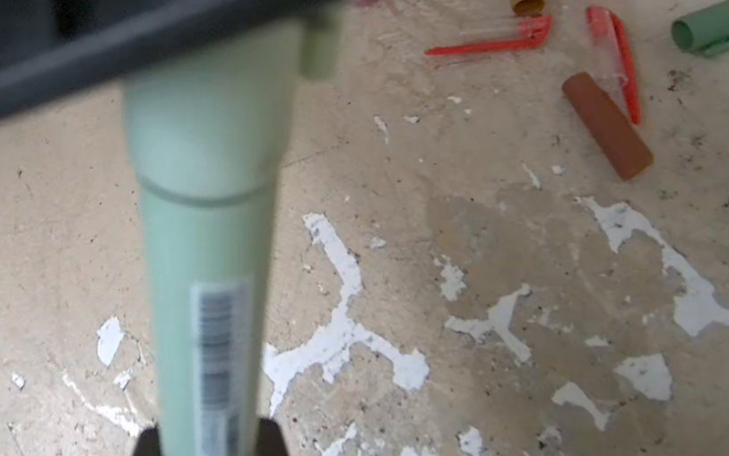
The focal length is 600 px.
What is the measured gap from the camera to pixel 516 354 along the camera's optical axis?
0.243 meters

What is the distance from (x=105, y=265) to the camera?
9.99 inches

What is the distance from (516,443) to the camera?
234mm

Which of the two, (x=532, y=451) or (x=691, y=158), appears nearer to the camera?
(x=532, y=451)

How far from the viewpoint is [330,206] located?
261 millimetres

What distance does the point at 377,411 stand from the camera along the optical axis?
23.7 cm

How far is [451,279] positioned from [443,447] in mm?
54

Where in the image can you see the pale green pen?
(203, 329)

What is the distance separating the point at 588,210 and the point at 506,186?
28 millimetres

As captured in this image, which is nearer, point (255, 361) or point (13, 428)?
point (255, 361)

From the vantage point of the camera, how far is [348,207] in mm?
261

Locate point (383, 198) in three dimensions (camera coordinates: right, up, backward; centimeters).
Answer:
(0.6, 1.2, -26.2)

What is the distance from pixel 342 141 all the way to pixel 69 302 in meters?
0.136

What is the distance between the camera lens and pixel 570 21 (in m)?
0.288

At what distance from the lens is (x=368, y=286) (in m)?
0.251

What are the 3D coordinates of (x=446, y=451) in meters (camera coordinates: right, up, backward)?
(0.023, -0.068, -0.233)

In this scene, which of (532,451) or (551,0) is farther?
(551,0)
